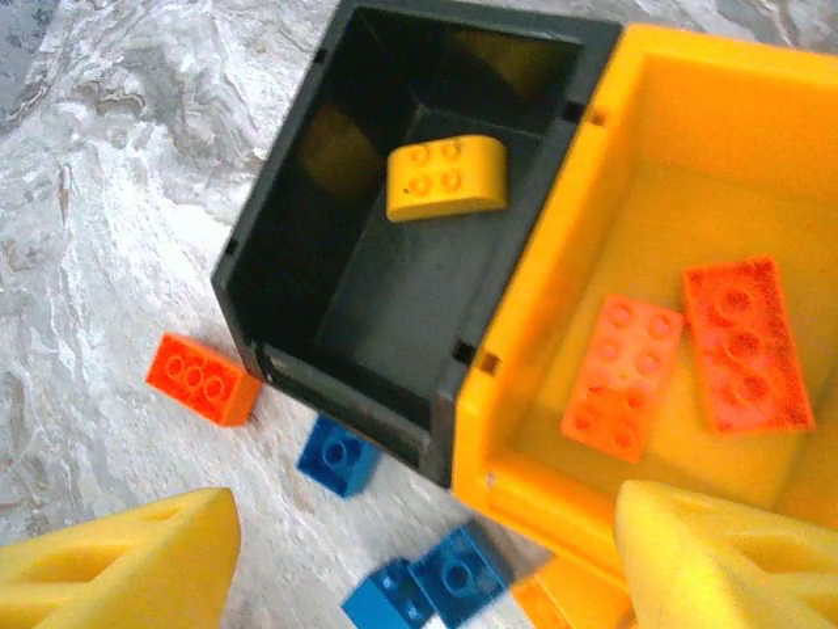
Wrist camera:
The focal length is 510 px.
Horizontal move in the image needed to bring the black container at <356, 311> to the orange brick at <193, 374>: left.
Compared with the orange brick at <193, 374>, the blue brick at <338, 459> sits to the right in the photo.
Decreasing the gripper's distance from the yellow lego at <452, 176> requires a lateral move to the right.
